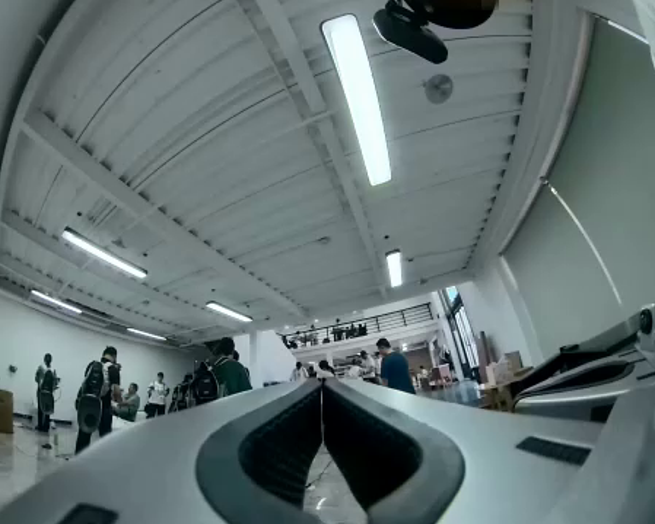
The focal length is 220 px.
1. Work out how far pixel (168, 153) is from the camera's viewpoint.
1522 millimetres
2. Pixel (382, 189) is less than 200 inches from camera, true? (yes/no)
Yes
